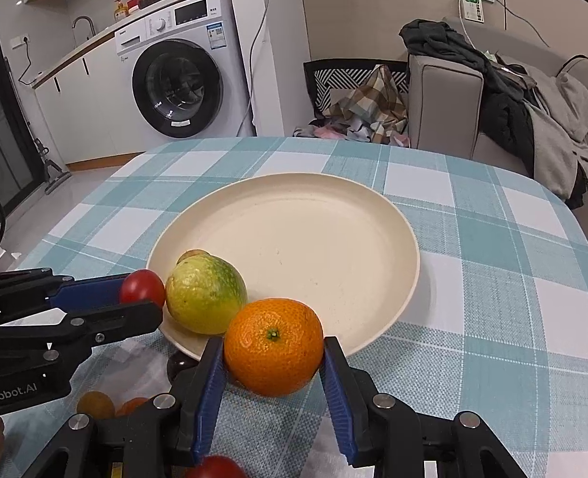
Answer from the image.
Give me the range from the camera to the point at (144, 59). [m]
about 1.048m
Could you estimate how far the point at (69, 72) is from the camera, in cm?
about 128.8cm
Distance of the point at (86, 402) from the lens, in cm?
about 12.6cm
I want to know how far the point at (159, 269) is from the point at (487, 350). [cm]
about 25.2cm
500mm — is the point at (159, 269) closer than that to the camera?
yes
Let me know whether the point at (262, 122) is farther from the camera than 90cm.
yes
